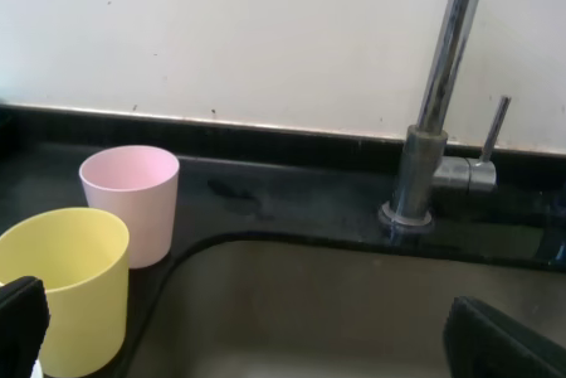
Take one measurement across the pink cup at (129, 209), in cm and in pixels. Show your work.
True span ≈ 10.2 cm
Edge pixels: (129, 146), (129, 266)
Span in the image = 266 - 146 = 120 px
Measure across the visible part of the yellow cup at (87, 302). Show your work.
True span ≈ 10.3 cm
Edge pixels: (37, 215), (116, 353)
Span in the image = sqrt((116 - 37)^2 + (353 - 215)^2) = 159 px
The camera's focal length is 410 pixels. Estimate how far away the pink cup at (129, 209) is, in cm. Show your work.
Distance from the camera = focal length * true span / span in the image = 410 * 10.2 / 120 = 34.9 cm
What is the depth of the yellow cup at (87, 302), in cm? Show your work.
Distance from the camera = focal length * true span / span in the image = 410 * 10.3 / 159 = 26.6 cm
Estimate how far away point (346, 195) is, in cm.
46.5
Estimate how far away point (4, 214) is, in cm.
40.8
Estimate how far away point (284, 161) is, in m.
0.513
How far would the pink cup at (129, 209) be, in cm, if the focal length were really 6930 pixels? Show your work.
Distance from the camera = focal length * true span / span in the image = 6930 * 10.2 / 120 = 589.0 cm
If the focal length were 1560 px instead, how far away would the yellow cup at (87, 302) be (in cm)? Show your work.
Distance from the camera = focal length * true span / span in the image = 1560 * 10.3 / 159 = 101.1 cm
